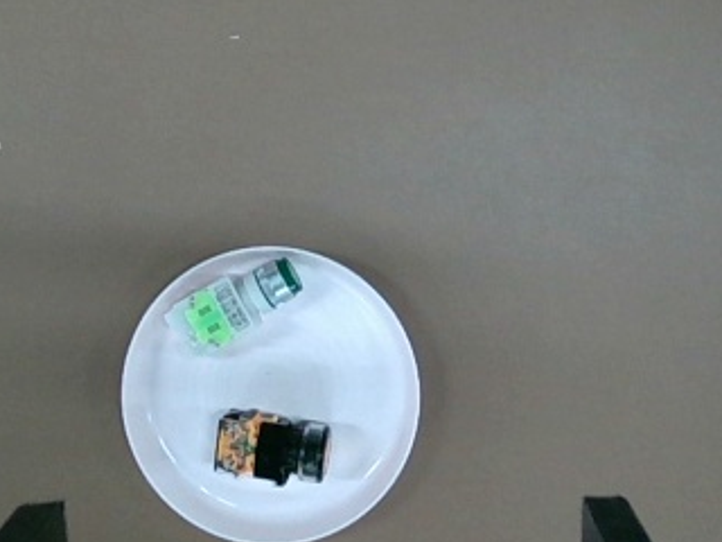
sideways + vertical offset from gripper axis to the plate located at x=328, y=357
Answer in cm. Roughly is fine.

Left 2 centimeters, then down 9 centimeters.

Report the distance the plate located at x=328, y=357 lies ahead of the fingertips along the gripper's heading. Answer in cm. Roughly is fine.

Around 38 centimeters.

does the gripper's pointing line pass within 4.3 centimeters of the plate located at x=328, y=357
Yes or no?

No.

